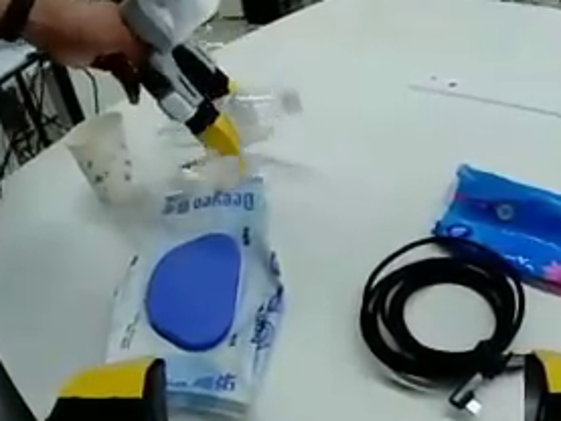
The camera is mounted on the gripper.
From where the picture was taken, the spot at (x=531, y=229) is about 10.9 inches away.
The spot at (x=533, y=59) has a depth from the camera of 21.9 inches.
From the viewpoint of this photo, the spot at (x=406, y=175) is 15.2 inches away.
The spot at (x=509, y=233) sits 11.2 inches from the camera.
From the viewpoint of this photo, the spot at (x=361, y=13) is 34.9 inches away.
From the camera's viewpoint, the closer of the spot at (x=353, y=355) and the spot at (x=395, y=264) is the spot at (x=353, y=355).
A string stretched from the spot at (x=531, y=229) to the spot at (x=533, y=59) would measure 17.0 inches.
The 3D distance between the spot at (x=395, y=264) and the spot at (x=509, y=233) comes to 3.5 inches.
